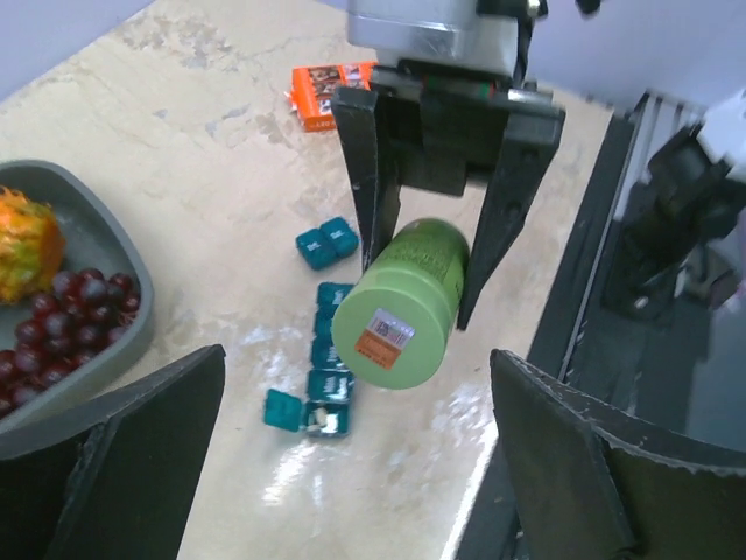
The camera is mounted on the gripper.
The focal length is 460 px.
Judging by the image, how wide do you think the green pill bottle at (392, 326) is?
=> Roughly 4.5 centimeters.
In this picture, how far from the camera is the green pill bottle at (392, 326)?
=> About 18.5 centimeters from the camera.
